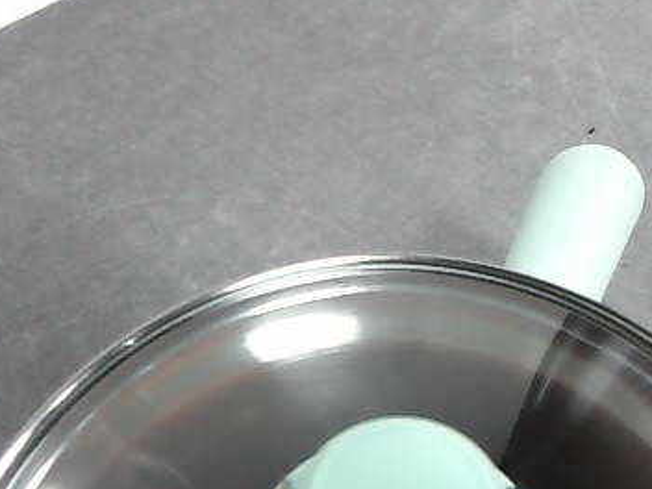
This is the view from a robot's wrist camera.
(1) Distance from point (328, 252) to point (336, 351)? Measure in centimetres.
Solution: 21
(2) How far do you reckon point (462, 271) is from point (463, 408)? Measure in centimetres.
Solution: 3
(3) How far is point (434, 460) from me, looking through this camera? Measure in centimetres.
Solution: 11
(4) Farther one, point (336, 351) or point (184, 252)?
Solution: point (184, 252)
